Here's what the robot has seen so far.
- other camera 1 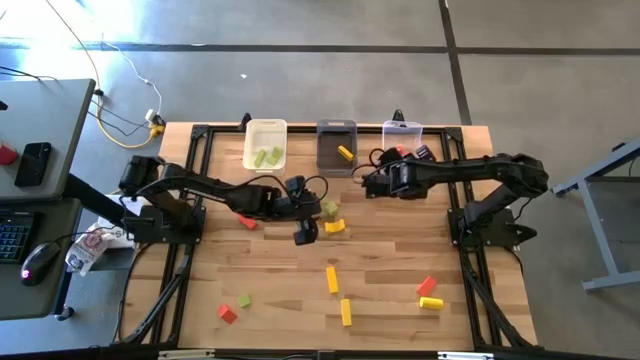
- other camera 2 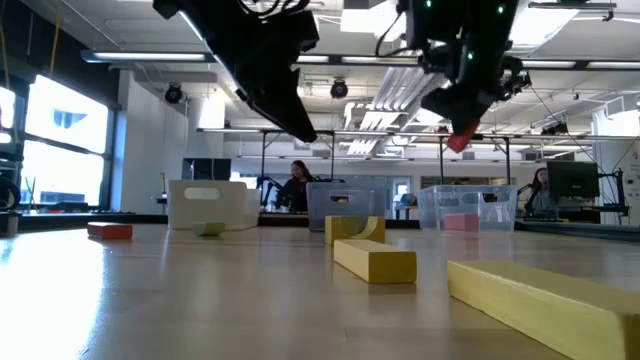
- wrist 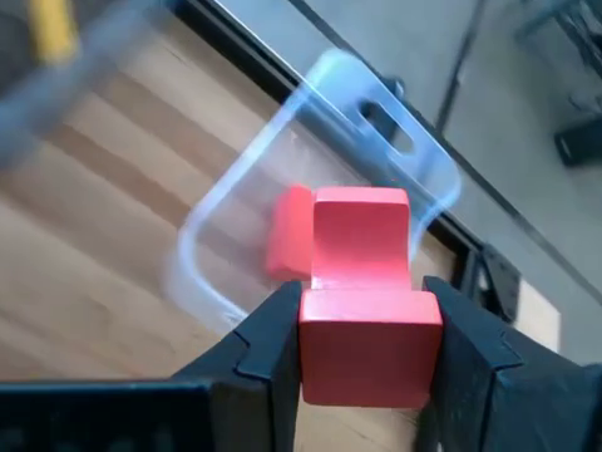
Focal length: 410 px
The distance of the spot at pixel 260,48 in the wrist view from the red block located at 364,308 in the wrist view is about 295 mm.
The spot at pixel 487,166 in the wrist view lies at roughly 2430 mm from the camera.
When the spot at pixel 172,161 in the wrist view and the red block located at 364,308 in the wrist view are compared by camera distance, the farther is the spot at pixel 172,161 in the wrist view.
